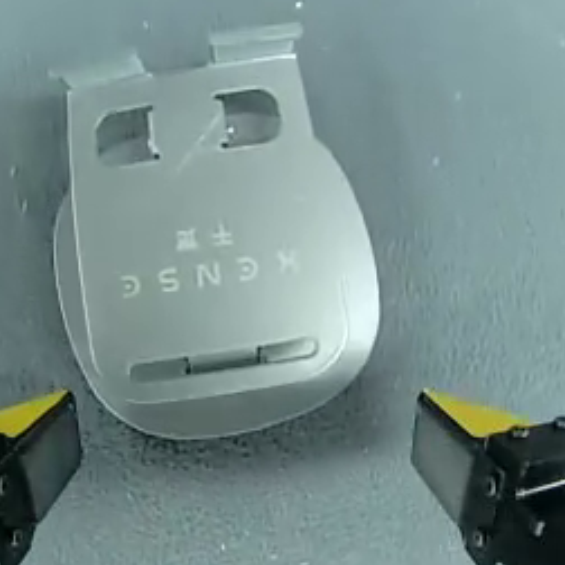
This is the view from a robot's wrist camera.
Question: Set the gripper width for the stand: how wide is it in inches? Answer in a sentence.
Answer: That'd be about 3.5 in.

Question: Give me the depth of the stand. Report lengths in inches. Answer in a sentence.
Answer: That's 4.1 in.

